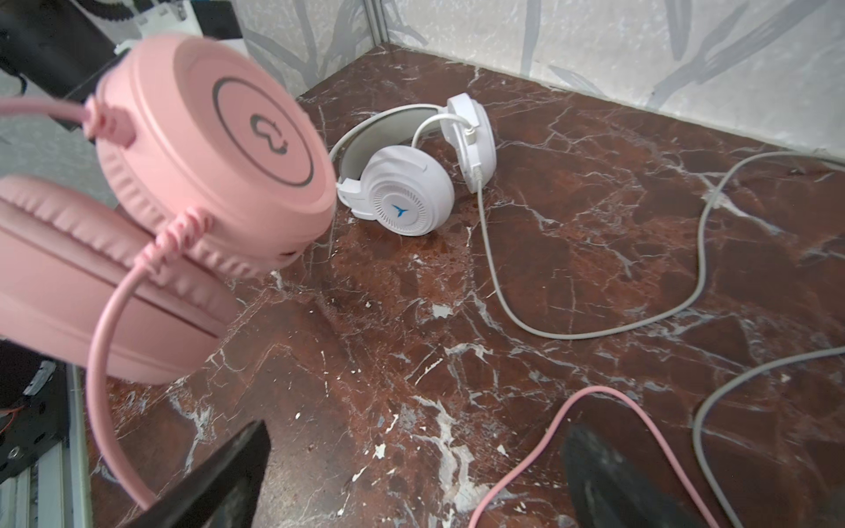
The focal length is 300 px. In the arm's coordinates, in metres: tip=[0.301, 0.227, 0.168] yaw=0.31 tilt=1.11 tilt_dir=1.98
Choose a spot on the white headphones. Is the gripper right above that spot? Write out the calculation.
White headphones: pixel (394, 185)
Going straight down, the gripper lands at: (454, 472)
Gap right in the image ~ -0.029 m
Gap up in the image ~ 0.210 m
Image right, in the arm's axes = (cos(yaw), sin(yaw)) = (cos(0.31), sin(0.31)) = (0.952, 0.305)
Image up, in the arm's axes = (-sin(yaw), cos(yaw)) = (-0.305, 0.952)
Move = gap right * image right + gap up * image up = -0.029 * (0.952, 0.305) + 0.210 * (-0.305, 0.952) = (-0.092, 0.191) m
Target = tip + move = (0.301, 0.227) + (-0.092, 0.191) = (0.209, 0.418) m
Distance to move = sqrt((-0.092)**2 + 0.191**2) = 0.212 m
Lined up (within 0.02 m)? 0.212 >= 0.02, so no
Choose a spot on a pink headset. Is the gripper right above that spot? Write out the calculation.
Pink headset: pixel (218, 171)
Going straight down, the gripper lands at: (454, 472)
Gap right in the image ~ -0.061 m
Gap up in the image ~ 0.078 m
Image right, in the arm's axes = (cos(yaw), sin(yaw)) = (cos(0.31), sin(0.31)) = (0.952, 0.305)
Image up, in the arm's axes = (-sin(yaw), cos(yaw)) = (-0.305, 0.952)
Move = gap right * image right + gap up * image up = -0.061 * (0.952, 0.305) + 0.078 * (-0.305, 0.952) = (-0.082, 0.056) m
Target = tip + move = (0.301, 0.227) + (-0.082, 0.056) = (0.219, 0.283) m
Distance to move = sqrt((-0.082)**2 + 0.056**2) = 0.099 m
Lined up (within 0.02 m)? 0.099 >= 0.02, so no
